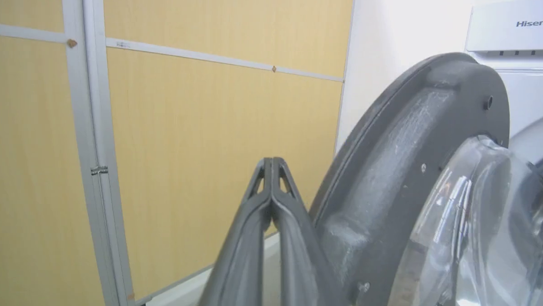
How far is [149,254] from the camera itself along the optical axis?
2.021ft

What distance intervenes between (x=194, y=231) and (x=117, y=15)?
59.9 cm

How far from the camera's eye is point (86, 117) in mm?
440

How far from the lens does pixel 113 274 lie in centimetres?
55.4

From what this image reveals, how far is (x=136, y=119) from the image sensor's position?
505 millimetres

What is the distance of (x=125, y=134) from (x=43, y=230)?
0.805ft

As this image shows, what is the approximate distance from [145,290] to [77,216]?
12.42 inches

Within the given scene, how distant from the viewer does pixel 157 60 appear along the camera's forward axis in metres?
0.504

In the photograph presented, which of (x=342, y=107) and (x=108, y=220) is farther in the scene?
(x=342, y=107)

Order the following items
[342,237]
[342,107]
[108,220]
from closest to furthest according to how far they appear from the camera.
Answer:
1. [342,237]
2. [108,220]
3. [342,107]

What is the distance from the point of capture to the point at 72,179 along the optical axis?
0.449 metres

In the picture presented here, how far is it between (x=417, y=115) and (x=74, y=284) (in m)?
0.738

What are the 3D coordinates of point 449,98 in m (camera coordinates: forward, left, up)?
(0.179, -0.149, 0.046)

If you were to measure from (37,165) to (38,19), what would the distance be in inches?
10.10

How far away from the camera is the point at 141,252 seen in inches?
23.55

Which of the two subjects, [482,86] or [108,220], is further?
[108,220]

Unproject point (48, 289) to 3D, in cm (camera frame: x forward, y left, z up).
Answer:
(46.2, 48.7, -29.8)

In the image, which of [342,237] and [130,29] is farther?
[130,29]

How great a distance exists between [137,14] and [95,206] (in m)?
0.424

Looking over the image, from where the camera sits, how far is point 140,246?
1.933 ft

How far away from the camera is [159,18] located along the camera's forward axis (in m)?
0.483

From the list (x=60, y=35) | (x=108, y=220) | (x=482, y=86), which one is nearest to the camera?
(x=482, y=86)

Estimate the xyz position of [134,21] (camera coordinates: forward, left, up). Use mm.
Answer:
(453, 285, 273)
